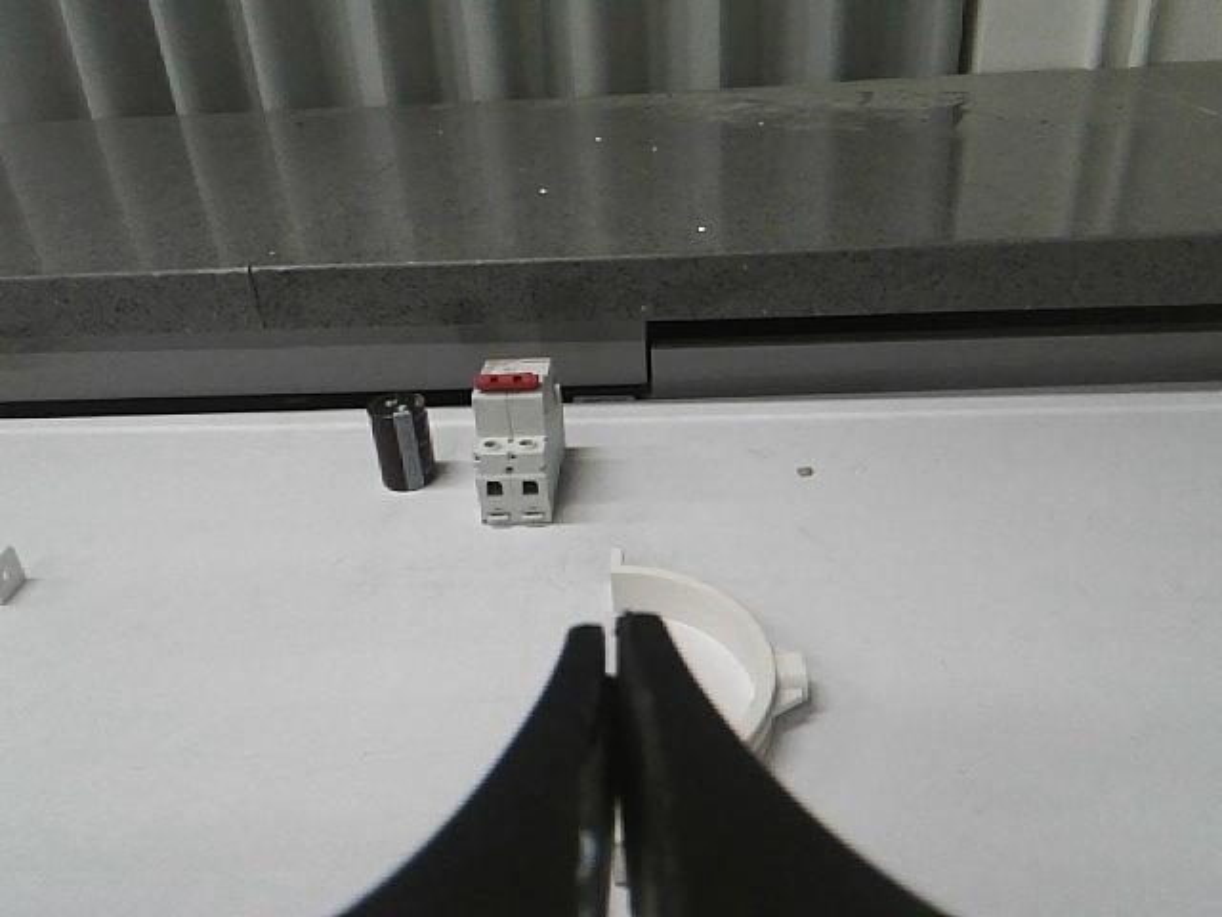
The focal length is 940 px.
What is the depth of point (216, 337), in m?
0.577
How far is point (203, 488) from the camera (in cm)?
52.3
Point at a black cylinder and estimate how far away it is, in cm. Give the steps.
Pixel: (396, 415)
Endpoints: (393, 394), (414, 488)
Apparent size = sqrt((414 - 393)**2 + (488 - 394)**2) = 96 px
True size ~ 5.1 cm
Depth = focal length * true size / apparent size = 940 * 5.1 / 96 = 49.9 cm
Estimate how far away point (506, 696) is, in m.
0.367
